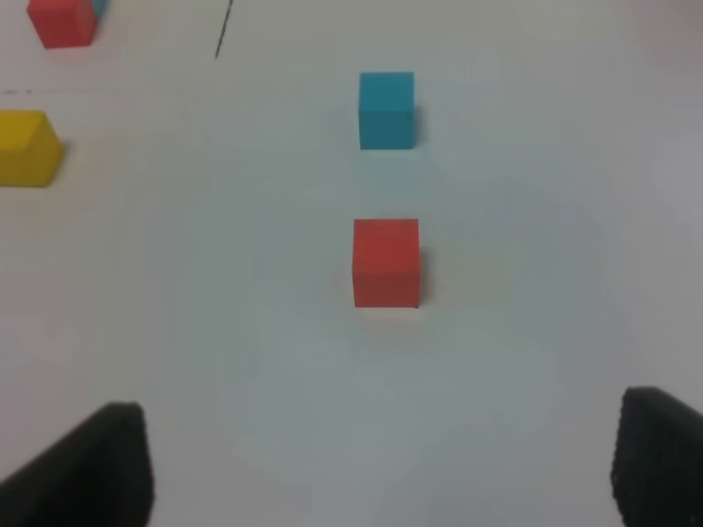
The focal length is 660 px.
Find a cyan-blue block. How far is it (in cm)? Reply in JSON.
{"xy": [386, 110], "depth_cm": 43.7}
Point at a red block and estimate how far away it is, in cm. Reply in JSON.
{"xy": [386, 260], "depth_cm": 36.1}
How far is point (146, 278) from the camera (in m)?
0.406
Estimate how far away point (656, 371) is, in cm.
35.5
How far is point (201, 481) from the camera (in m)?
0.331
